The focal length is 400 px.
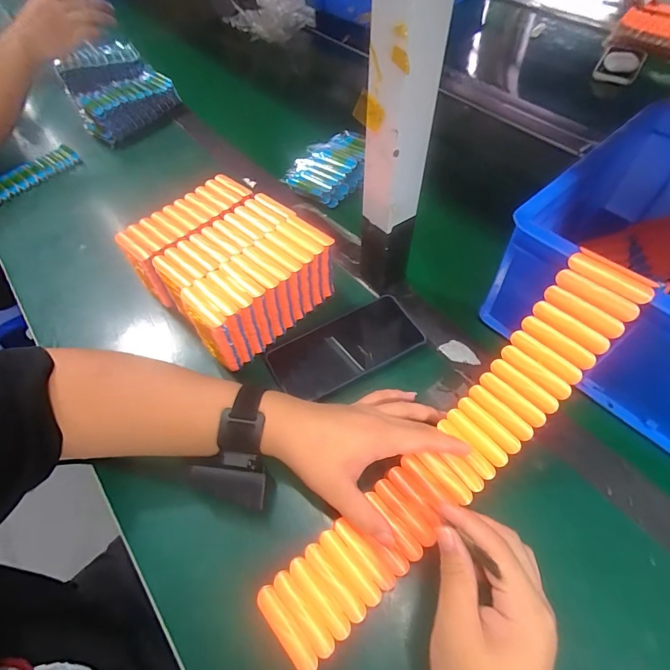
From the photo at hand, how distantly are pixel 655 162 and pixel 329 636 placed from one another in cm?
61.0

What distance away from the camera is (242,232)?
0.445 m

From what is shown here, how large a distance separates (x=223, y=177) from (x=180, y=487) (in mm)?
369

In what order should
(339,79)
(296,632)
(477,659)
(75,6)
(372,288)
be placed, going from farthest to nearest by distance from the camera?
(339,79) > (75,6) > (372,288) > (296,632) > (477,659)

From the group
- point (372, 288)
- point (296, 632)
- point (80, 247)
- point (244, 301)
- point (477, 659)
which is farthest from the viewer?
point (80, 247)

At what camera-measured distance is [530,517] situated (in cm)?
35.3

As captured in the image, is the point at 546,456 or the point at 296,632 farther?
the point at 546,456

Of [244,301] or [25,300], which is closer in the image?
[244,301]

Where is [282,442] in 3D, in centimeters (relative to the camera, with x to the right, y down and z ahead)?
(-4.4, 9.0, 33.8)

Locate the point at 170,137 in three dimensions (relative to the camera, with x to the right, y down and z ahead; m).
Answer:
(-0.294, -0.354, 0.723)

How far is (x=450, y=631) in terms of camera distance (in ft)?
0.818

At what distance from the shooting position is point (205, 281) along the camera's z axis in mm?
402

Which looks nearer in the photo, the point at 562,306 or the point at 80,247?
the point at 562,306

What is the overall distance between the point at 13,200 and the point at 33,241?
0.386ft

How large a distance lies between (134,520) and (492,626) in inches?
11.62

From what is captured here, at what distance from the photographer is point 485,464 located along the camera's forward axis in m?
0.354

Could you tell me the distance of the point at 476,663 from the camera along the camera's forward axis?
23.3cm

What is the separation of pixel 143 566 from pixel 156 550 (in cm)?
1.5

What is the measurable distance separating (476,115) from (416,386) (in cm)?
61.1

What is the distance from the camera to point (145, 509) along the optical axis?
14.24 inches

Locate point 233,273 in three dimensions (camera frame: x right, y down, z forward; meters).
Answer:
(-0.101, -0.062, 0.405)

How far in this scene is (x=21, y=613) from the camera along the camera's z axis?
322mm

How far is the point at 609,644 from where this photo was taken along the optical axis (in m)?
0.304
